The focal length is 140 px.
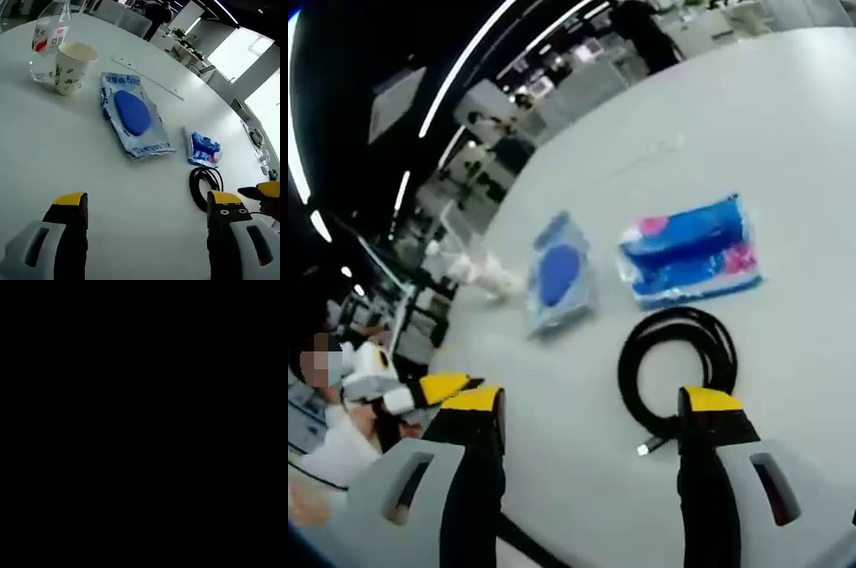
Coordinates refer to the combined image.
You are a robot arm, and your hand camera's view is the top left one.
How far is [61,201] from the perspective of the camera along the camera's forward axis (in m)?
0.085

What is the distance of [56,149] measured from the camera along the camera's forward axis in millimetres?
161

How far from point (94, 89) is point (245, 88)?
3075mm

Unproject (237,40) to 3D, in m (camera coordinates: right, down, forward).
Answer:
(2.747, -2.811, 2.403)

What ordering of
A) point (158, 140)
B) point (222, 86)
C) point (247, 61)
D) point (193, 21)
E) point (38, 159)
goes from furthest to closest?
point (193, 21) > point (247, 61) > point (222, 86) > point (158, 140) > point (38, 159)

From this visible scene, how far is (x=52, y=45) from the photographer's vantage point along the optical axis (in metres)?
0.142

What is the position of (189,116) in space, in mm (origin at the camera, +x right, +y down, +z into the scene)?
(162, -76, 427)

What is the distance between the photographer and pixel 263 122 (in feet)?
5.469

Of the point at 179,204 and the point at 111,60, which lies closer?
the point at 179,204

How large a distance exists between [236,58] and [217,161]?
373.1cm

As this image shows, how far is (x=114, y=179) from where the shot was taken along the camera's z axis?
0.608 feet

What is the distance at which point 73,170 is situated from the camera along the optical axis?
16.2 centimetres

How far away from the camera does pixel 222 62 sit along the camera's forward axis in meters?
2.867

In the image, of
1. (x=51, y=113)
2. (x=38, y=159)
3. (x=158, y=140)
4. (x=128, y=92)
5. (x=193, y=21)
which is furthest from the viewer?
(x=193, y=21)

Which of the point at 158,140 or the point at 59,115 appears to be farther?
the point at 158,140

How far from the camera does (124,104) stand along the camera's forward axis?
10.42 inches

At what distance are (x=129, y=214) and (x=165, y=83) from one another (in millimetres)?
448

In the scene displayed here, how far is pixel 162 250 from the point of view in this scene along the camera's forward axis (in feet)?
0.503

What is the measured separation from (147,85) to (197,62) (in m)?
3.275

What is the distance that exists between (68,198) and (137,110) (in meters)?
0.219

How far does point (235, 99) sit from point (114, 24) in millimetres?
2085

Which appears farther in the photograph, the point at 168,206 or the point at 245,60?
the point at 245,60

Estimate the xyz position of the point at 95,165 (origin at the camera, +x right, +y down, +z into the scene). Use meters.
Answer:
(-0.061, 0.035, 0.182)
